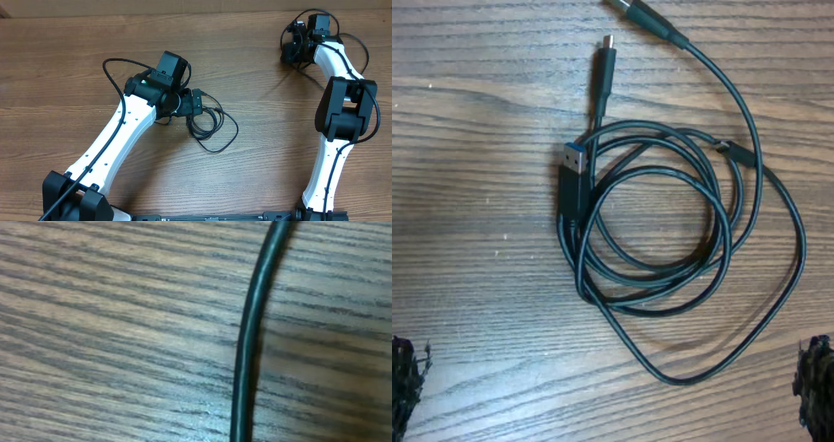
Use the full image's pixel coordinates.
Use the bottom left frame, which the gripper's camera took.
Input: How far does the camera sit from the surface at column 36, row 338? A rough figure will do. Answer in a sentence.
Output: The depth is 0.12 m.
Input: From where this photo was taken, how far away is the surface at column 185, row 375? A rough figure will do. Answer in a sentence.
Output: I'd estimate 0.10 m.
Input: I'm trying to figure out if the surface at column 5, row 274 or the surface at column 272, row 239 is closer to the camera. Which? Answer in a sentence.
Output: The surface at column 272, row 239 is the nearer one.
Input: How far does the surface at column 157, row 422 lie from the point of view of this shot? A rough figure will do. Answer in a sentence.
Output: That's 0.11 m.
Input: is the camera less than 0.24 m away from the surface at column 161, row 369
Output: yes
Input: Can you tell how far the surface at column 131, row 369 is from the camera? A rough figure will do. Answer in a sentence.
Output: I'd say 0.11 m.
